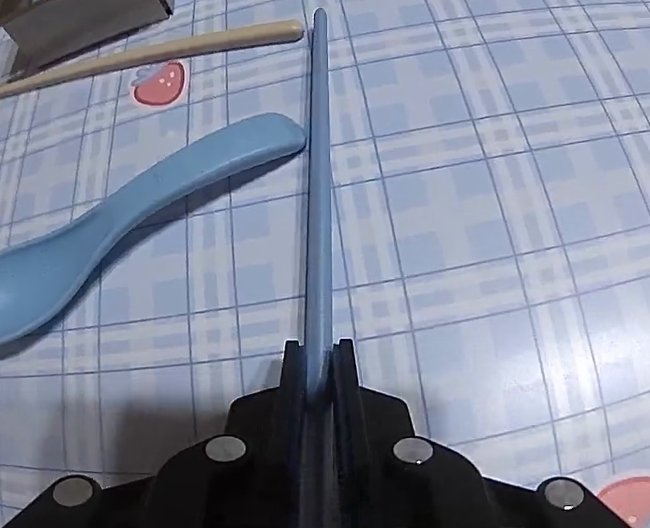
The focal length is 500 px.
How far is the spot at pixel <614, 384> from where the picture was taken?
12.4 cm.
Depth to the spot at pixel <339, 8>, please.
18.9 cm.
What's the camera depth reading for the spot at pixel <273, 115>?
16.1 cm.
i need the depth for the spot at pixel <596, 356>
12.8 cm.
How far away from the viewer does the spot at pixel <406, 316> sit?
14.3 cm.
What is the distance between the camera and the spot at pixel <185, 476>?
7.4 cm.
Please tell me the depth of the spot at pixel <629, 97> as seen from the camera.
15.2 cm.
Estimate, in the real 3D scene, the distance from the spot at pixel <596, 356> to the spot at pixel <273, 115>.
12.9 cm.
